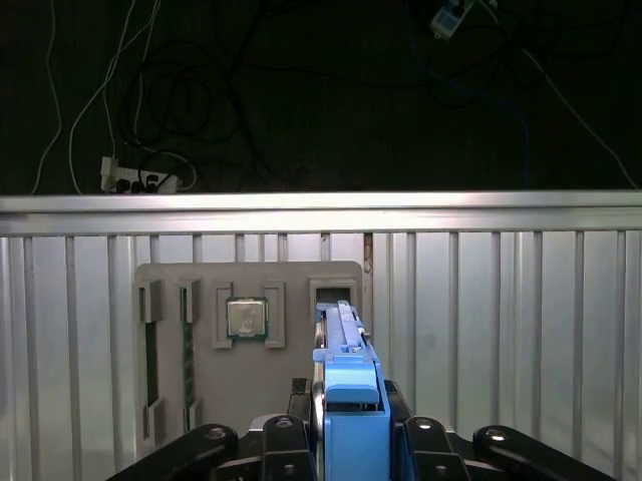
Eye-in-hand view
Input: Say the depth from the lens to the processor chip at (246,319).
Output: roughly 13.8 inches
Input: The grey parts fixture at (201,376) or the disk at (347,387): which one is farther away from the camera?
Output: the grey parts fixture
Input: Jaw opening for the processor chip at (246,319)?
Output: roughly 1.4 inches
